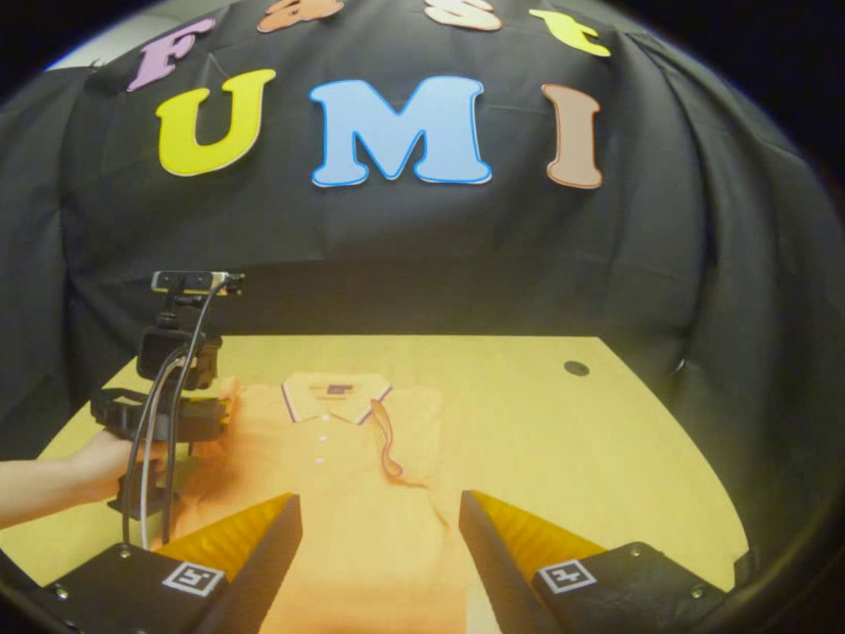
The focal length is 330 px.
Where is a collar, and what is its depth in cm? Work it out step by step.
Location: (335, 394)
Edges: (283, 396), (380, 399)
Size in pixels = √((380 − 283)² + (399 − 396)²) = 97 px
Real size ≈ 15.6 cm
Distance = focal length × real size / size in pixels = 330 × 15.6 / 97 = 53.1 cm
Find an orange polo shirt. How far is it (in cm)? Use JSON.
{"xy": [335, 435], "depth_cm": 43.5}
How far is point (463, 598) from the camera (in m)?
0.223
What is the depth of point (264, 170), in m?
0.532
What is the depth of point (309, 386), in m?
0.528
